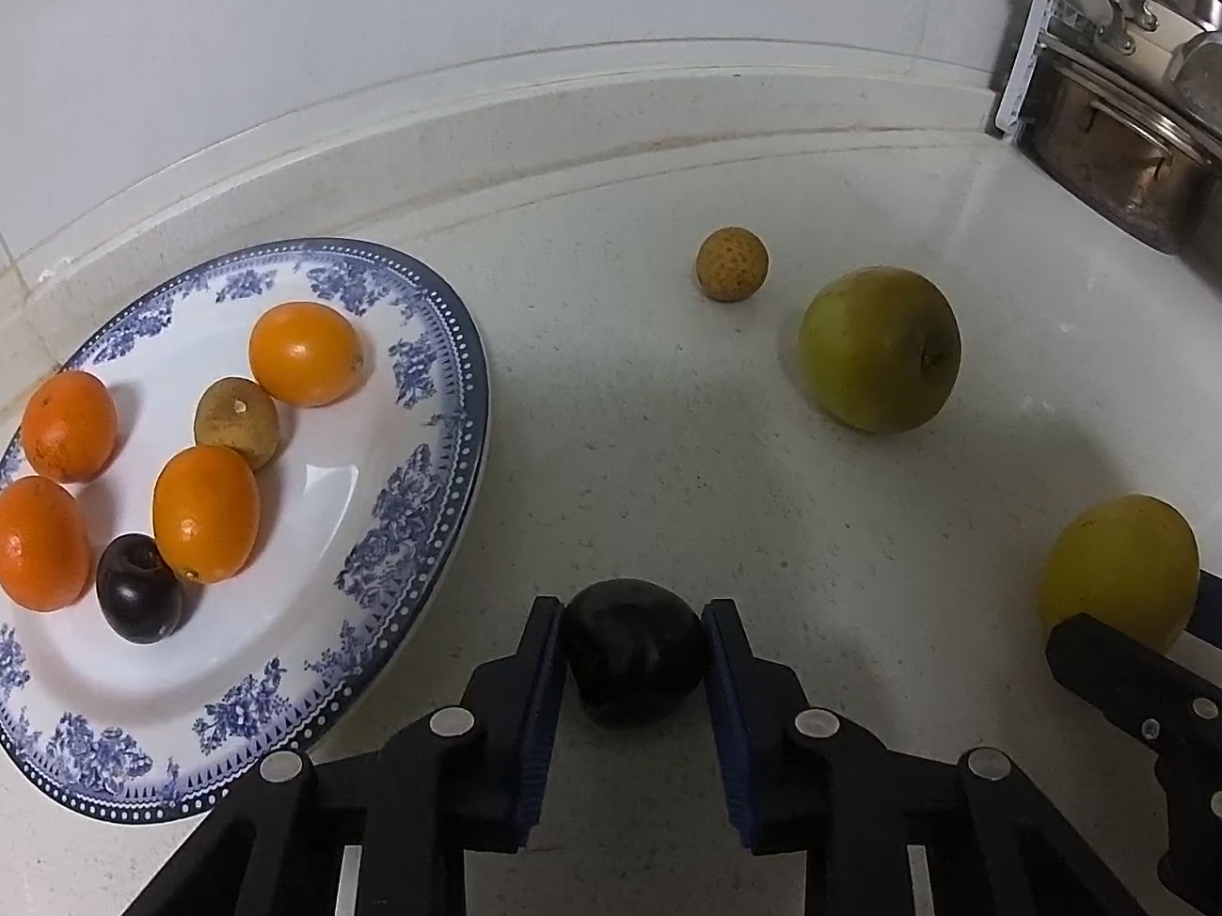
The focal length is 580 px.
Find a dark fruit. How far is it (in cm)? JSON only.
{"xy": [631, 642], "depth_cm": 10.0}
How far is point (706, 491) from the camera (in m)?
0.150
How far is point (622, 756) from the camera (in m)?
0.109
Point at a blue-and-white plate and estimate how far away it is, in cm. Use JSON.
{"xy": [381, 447], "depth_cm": 14.4}
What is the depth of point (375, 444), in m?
0.145
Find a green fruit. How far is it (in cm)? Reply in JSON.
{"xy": [877, 340], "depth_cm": 13.5}
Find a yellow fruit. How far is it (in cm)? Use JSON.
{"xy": [234, 413], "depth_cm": 12.8}
